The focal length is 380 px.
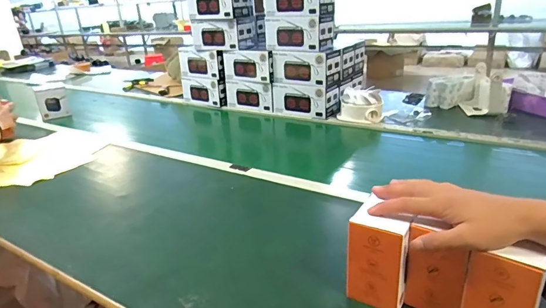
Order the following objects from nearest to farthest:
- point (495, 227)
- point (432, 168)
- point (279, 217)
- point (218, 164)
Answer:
point (495, 227)
point (279, 217)
point (218, 164)
point (432, 168)

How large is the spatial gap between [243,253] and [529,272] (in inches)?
14.00

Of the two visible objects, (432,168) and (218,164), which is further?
(432,168)

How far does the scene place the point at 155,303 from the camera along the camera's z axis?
477 millimetres

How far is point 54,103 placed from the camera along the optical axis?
1.316 meters

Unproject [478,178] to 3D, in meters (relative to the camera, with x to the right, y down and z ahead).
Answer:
(0.541, 0.066, 0.993)

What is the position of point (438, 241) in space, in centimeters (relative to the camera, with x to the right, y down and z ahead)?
(16.8, 8.8, 38.2)

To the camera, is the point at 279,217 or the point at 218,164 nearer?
the point at 279,217

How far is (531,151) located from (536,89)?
0.412 metres

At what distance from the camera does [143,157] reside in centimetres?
93.9

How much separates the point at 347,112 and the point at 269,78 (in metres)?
0.278

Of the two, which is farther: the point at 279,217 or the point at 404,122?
the point at 404,122

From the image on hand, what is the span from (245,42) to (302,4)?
261mm

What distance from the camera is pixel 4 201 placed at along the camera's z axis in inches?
29.35

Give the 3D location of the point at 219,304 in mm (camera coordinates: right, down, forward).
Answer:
(-67, 187, 469)

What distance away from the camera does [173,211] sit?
2.214ft

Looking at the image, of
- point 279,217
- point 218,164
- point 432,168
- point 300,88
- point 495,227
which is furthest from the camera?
point 300,88

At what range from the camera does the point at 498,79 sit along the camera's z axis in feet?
3.495

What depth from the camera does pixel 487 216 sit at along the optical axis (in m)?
0.367

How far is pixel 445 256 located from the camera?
15.87 inches

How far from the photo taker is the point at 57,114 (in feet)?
4.358

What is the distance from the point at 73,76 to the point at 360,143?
1.664 meters

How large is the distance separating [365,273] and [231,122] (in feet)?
3.207
